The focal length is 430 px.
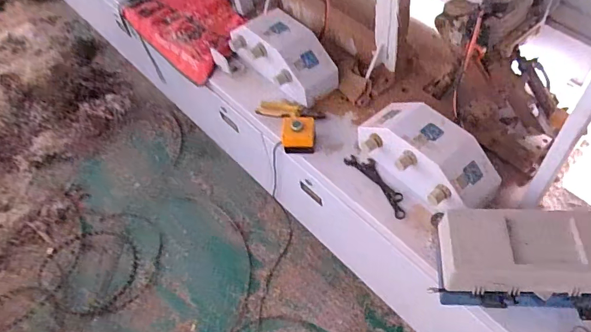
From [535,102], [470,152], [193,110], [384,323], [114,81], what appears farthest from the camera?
[114,81]

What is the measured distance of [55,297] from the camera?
1567 millimetres

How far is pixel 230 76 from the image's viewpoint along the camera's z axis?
53.23 inches

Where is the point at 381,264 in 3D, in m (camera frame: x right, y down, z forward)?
(0.284, 0.322, 1.363)

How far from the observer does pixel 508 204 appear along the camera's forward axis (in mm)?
952

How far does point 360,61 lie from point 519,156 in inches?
20.61

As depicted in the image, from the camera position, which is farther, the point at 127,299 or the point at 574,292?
the point at 127,299

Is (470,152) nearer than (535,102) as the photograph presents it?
Yes

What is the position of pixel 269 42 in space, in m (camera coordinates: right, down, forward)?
(-0.062, -0.329, 1.210)

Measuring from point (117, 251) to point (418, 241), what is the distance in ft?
3.890

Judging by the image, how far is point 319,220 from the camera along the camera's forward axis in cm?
144.1

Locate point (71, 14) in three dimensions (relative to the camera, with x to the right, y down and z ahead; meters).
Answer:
(-1.137, -0.774, 2.515)

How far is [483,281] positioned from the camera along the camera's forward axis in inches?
28.65

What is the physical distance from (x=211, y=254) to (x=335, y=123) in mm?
745

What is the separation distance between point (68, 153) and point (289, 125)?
4.230 ft

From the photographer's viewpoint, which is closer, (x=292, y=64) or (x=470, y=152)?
(x=470, y=152)

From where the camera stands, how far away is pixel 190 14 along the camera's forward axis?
1.558 metres

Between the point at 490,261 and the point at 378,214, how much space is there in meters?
0.332

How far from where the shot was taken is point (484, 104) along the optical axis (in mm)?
1066

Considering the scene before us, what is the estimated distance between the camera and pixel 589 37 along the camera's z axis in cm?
96.4

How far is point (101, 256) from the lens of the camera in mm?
1667

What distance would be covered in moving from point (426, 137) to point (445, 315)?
631mm

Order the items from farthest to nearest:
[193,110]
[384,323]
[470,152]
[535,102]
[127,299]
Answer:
[193,110] > [127,299] > [384,323] > [535,102] > [470,152]
